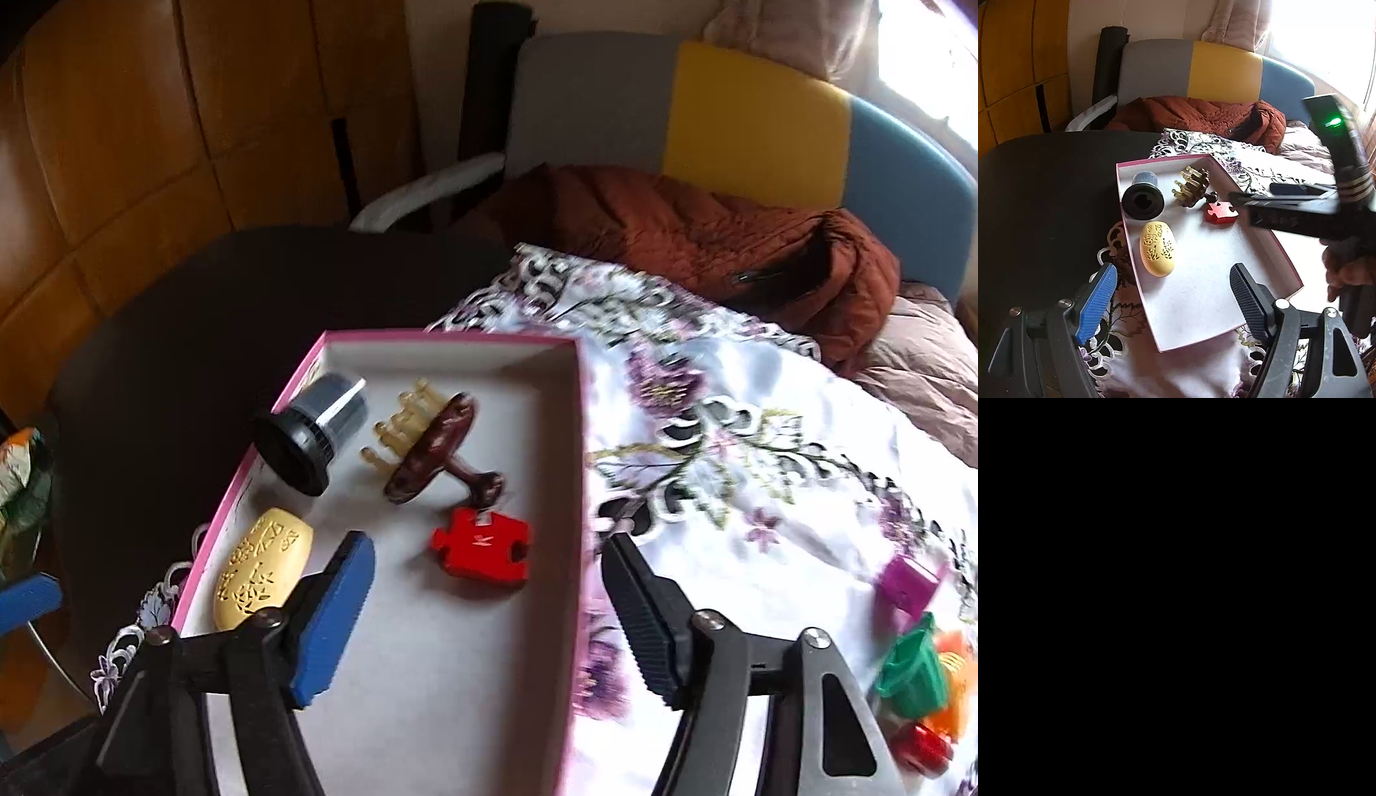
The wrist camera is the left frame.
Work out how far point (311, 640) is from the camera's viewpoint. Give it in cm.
6.2
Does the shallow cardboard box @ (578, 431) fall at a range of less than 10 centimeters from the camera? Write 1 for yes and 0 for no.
0
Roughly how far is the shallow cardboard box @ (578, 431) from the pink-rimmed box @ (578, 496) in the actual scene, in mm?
39
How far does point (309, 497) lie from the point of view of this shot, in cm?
21.4
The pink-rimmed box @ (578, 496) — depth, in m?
0.181
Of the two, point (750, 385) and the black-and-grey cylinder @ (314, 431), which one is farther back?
point (750, 385)
